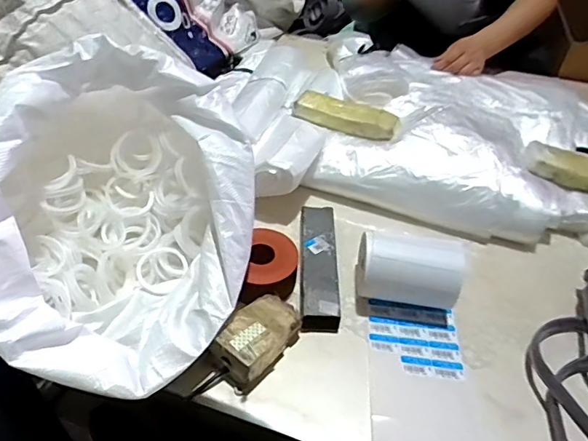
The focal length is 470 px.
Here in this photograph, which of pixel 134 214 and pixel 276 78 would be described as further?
pixel 276 78

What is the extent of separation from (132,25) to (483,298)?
758 millimetres

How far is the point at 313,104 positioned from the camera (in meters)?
0.796

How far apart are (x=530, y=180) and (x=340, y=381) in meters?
0.428

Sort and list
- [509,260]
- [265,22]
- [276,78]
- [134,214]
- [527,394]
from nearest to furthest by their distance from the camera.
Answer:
[527,394], [134,214], [509,260], [276,78], [265,22]

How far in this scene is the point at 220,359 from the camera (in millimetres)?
529

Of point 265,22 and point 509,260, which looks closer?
point 509,260

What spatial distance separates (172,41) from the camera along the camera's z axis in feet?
2.988

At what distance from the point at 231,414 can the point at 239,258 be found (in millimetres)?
171

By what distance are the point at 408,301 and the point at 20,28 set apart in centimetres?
72.7

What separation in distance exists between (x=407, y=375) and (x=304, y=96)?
483 mm

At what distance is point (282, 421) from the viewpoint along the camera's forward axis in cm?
50.6

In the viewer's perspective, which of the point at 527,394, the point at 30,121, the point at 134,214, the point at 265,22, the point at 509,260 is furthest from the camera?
the point at 265,22

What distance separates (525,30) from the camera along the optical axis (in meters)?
1.138

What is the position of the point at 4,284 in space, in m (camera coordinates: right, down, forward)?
(-0.286, 0.064, 0.450)

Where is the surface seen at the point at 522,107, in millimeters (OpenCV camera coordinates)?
(411, -205, 889)

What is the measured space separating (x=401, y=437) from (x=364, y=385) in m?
0.065

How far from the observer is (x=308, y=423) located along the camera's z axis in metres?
0.508

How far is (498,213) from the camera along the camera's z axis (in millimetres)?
710

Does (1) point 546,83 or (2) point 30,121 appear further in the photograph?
(1) point 546,83

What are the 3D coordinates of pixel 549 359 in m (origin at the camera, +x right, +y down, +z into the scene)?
(0.303, 0.166, 0.588)

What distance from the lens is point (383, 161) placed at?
2.413 ft

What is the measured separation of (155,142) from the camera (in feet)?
2.028
